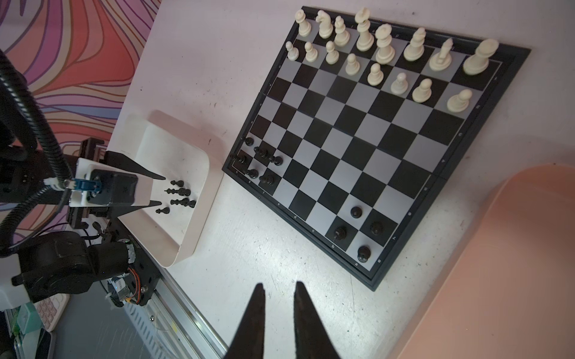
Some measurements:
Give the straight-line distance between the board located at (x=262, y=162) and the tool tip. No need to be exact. 0.20 m.
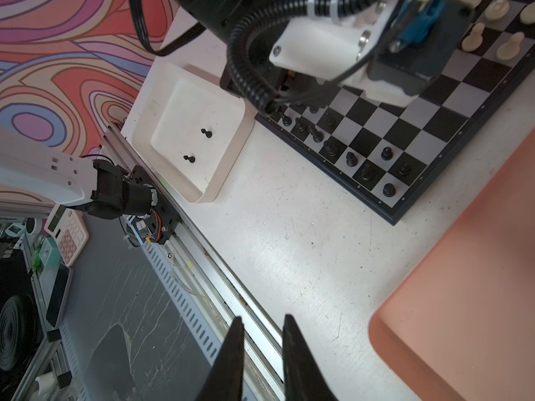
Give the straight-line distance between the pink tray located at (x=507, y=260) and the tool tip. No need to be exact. 0.27 m.
